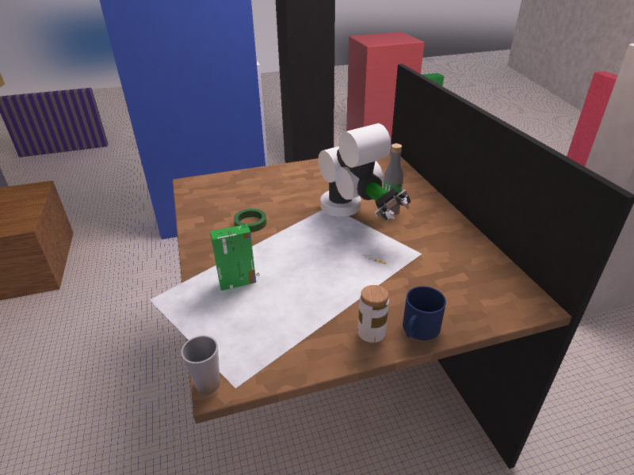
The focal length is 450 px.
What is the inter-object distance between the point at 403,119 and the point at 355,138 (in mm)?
611

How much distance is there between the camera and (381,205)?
1.259 m

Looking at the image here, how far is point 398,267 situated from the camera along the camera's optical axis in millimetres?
1255

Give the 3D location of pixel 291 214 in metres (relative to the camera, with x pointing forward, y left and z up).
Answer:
(1.491, 0.085, 0.077)

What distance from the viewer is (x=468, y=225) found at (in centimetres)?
142.4

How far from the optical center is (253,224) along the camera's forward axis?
140.0cm

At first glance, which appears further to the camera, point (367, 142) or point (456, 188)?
point (456, 188)

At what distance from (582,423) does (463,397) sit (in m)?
0.410

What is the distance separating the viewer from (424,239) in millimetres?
1365

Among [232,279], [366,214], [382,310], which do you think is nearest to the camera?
[382,310]

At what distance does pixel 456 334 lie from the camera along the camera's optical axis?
105.3cm

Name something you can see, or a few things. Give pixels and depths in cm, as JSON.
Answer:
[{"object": "cup", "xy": [204, 369], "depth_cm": 87.3}, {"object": "mug", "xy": [422, 320], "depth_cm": 100.6}, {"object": "jar", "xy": [372, 313], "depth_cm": 97.7}, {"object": "box", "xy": [234, 256], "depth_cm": 113.9}]

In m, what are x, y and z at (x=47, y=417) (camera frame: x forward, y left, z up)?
(1.655, 0.984, -0.657)

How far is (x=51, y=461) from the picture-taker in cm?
152.1

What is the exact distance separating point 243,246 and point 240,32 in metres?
1.372

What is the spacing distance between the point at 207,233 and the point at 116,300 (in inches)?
40.21

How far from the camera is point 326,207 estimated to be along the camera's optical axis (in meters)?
1.466

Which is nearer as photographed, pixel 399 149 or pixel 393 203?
pixel 393 203
